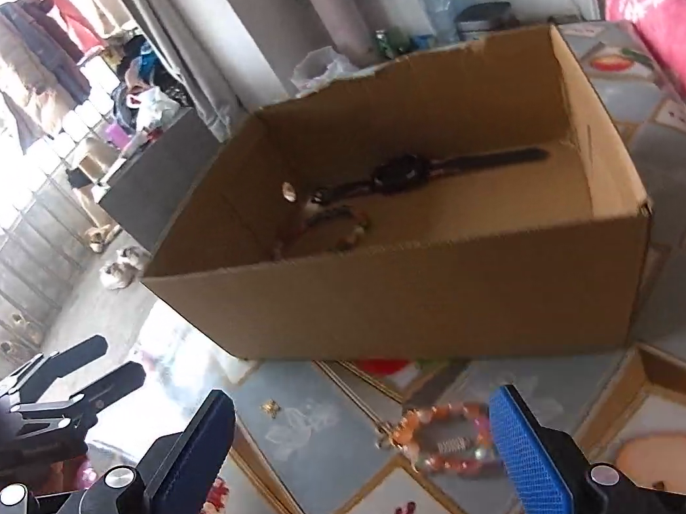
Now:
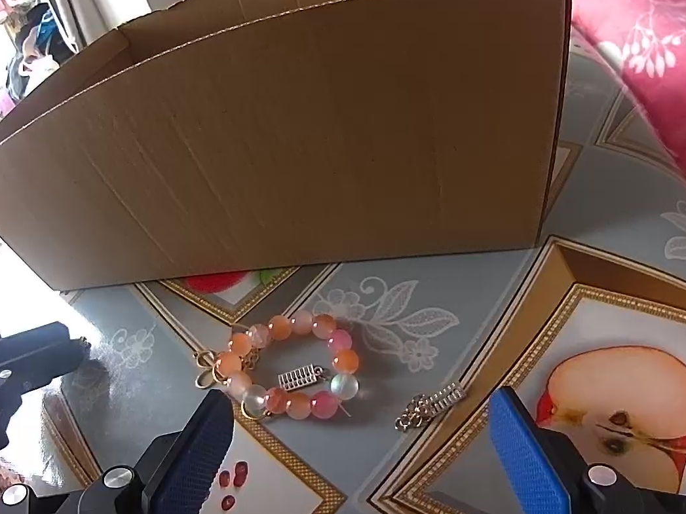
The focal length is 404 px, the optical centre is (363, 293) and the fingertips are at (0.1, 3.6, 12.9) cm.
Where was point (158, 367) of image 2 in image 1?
[343, 431]
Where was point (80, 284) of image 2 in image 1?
[260, 355]
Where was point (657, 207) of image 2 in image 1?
out of view
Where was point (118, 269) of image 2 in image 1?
[295, 347]
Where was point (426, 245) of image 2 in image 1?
[544, 351]
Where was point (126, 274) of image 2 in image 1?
[304, 351]
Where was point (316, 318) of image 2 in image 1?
[465, 404]
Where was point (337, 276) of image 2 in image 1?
[479, 370]
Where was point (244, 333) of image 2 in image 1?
[414, 412]
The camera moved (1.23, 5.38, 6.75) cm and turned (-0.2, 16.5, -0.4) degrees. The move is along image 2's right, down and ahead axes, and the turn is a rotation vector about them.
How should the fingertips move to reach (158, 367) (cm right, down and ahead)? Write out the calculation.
Same point in image 1: (343, 431)
Lens distortion: large, but it mostly cancels out here
Without the rotation = (343, 431) rotated by (0.2, -16.5, 0.4) degrees = (220, 437)
Parallax in y = 437 − 367 = 70 px
Pixels from centre = 437 − 293 = 144 px
Depth = (focal length × move down − pixels from centre × move ahead) / parallax = (404 × 5.38 − 144 × 6.75) / 70 = (2173.52 − 972) / 70 = 1201.52 / 70 = 17.2 cm
Right of the camera ≈ -9.8 cm
Down from the camera ≈ 3.5 cm
From the fingertips = (right, down, depth) − fingertips = (-9.8, 3.5, 17.2) − (0.1, 3.6, 12.9) = (-9.9, -0.1, 4.3) cm
Between the fingers? no
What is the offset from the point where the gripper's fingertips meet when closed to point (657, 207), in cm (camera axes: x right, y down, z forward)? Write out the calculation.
Same point in image 1: out of view, so can't triangulate
Depth by eye ≈ 15.4 cm
Right of the camera ≈ 14.2 cm
Down from the camera ≈ -4.1 cm
From the fingertips = (right, down, depth) − fingertips = (14.2, -4.1, 15.4) − (0.1, 3.6, 12.9) = (14.1, -7.7, 2.5) cm
Between the fingers? no
